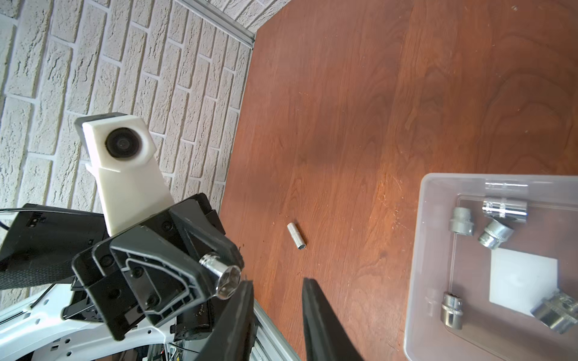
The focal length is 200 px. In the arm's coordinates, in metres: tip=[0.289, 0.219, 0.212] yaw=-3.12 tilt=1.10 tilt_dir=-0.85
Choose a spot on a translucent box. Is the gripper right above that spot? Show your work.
Translucent box: pixel (416, 249)
Going straight down, the gripper lands at: (429, 265)
Gap right in the picture ~ 0.013 m (measured parallel to the ground, though from here the point appears left of the landing spot)
Gap up in the picture ~ 0.017 m
Picture right, in the arm's axes = (cos(yaw), sin(yaw)) = (cos(-3.12), sin(-3.12)) = (-1.000, -0.022)
Picture up, in the arm's axes = (-sin(yaw), cos(yaw)) = (0.022, -1.000)
Move = gap right * picture right + gap up * picture up = 0.013 * (-1.000, -0.022) + 0.017 * (0.022, -1.000) = (-0.013, -0.017) m
Target = tip + move = (0.289, 0.219) + (-0.013, -0.017) = (0.276, 0.202) m
Length of the move = sqrt((-0.013)**2 + (-0.017)**2) = 0.021 m
Lined up (within 0.02 m)? 0.021 >= 0.02, so no
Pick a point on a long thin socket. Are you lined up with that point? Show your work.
Long thin socket: pixel (296, 236)
Going straight down, the gripper lands at: (429, 265)
Gap right in the picture ~ -0.196 m
Gap up in the picture ~ 0.030 m
Picture right, in the arm's axes = (cos(yaw), sin(yaw)) = (cos(-3.12), sin(-3.12)) = (-1.000, -0.022)
Picture up, in the arm's axes = (-sin(yaw), cos(yaw)) = (0.022, -1.000)
Move = gap right * picture right + gap up * picture up = -0.196 * (-1.000, -0.022) + 0.030 * (0.022, -1.000) = (0.197, -0.026) m
Target = tip + move = (0.289, 0.219) + (0.197, -0.026) = (0.486, 0.193) m
Length of the move = sqrt(0.197**2 + (-0.026)**2) = 0.199 m
Lined up (within 0.02 m)? 0.199 >= 0.02, so no
